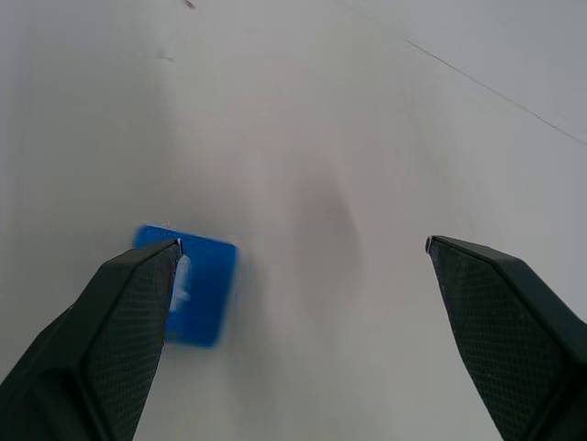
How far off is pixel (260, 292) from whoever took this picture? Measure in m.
0.139
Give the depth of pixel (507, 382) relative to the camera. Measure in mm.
67
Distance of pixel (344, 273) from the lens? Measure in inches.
5.8
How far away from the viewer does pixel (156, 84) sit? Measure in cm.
15.8
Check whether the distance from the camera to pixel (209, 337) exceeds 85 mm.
Yes.
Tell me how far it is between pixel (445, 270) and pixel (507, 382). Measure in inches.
1.2
